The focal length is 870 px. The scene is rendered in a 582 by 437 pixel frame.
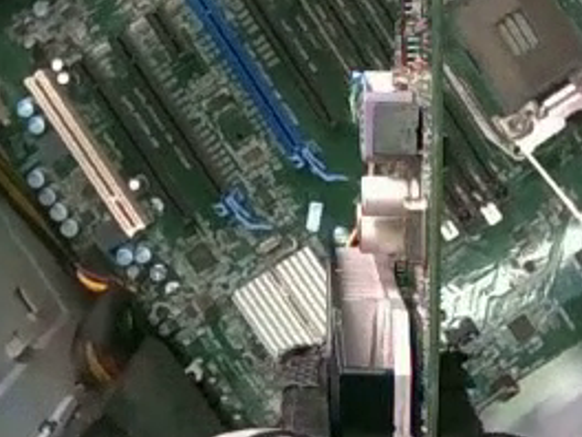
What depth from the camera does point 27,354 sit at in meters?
0.34

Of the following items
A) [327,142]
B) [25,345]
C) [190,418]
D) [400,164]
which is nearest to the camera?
[400,164]

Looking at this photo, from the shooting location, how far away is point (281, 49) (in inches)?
15.26

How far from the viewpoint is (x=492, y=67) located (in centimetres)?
39.6

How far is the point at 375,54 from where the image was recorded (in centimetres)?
39.5

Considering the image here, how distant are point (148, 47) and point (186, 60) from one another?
0.062 ft

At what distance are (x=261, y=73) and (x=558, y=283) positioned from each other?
17.3 centimetres

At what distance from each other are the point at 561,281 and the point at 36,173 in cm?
25.1

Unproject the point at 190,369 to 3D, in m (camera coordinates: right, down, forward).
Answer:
(-0.047, 0.070, 0.418)

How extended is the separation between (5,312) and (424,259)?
9.70 inches

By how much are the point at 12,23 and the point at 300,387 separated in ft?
1.03

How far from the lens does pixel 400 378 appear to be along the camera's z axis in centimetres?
12.6

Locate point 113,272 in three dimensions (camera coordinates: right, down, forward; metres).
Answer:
(-0.082, 0.024, 0.411)

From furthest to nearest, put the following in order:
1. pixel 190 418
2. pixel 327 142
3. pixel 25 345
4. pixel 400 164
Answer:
pixel 327 142 → pixel 190 418 → pixel 25 345 → pixel 400 164

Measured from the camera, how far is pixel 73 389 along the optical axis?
1.153 ft

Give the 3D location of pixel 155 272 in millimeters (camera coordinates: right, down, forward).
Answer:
(-63, 24, 413)

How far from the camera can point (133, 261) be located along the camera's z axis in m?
0.41

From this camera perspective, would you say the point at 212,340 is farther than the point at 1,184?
Yes

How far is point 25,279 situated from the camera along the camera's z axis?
37.2cm

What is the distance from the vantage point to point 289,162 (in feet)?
1.33

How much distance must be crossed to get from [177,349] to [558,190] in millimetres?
191

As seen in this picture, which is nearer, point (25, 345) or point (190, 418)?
point (25, 345)

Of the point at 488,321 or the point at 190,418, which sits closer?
the point at 190,418
